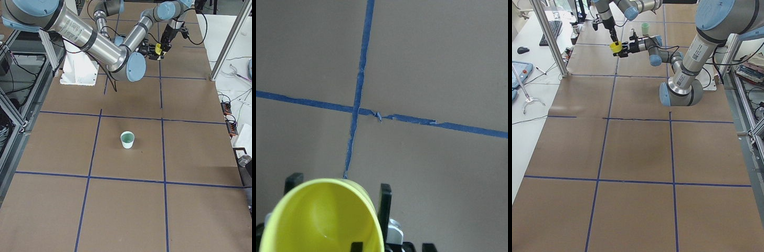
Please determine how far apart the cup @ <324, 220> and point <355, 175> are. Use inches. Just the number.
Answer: 8.0
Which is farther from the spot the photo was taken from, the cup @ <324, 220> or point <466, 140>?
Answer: point <466, 140>
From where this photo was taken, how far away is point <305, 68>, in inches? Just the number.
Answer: 14.0
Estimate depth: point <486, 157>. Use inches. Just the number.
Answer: 15.7
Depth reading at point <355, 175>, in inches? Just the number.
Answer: 15.9
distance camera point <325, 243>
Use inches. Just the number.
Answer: 7.8
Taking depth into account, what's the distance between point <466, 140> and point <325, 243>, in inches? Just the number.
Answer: 10.8
